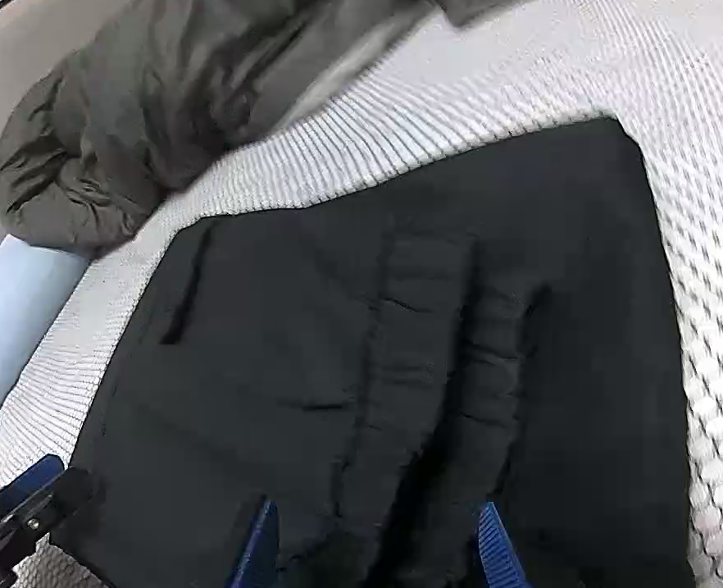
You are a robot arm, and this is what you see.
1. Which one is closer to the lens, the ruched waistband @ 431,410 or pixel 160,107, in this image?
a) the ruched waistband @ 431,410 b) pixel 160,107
a) the ruched waistband @ 431,410
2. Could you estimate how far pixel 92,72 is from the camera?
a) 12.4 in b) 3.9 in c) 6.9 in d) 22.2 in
d) 22.2 in
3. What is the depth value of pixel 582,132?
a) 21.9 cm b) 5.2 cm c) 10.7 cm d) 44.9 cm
a) 21.9 cm
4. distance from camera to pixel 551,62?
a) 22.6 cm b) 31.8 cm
b) 31.8 cm
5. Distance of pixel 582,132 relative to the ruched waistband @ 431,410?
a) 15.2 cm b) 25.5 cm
a) 15.2 cm
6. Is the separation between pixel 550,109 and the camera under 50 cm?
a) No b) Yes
b) Yes
